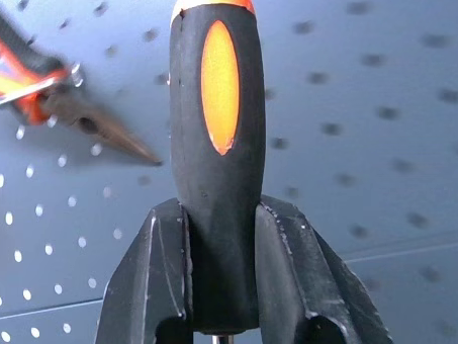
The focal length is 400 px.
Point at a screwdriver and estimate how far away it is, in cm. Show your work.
Pixel: (216, 144)
Opposite edges: (178, 192), (260, 189)
Size in pixels = sqrt((260 - 178)^2 + (192 - 189)^2) = 82 px
True size: about 1.9 cm
Depth = focal length * true size / size in pixels = 400 * 1.9 / 82 = 9.3 cm
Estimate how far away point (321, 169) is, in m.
0.178
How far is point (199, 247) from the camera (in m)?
0.088
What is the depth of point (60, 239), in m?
0.223
